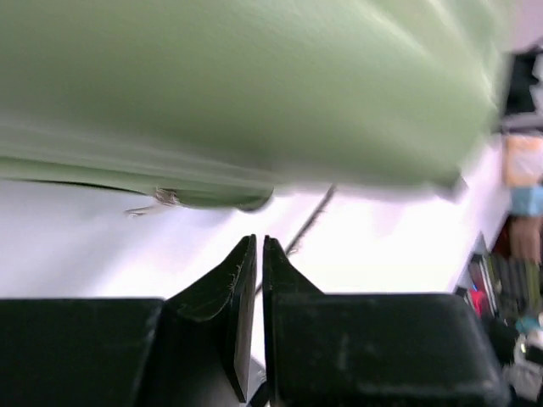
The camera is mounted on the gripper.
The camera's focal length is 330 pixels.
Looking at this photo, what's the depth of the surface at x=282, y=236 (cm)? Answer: Approximately 39.1 cm.
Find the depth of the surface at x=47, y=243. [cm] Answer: Approximately 23.7 cm.
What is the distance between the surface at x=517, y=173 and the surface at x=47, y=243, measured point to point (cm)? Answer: Approximately 106.1 cm.
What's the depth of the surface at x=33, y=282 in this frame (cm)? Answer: Approximately 23.4 cm.
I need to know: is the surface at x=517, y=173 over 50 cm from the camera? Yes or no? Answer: Yes.
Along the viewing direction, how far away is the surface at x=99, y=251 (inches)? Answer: Approximately 10.3 in.
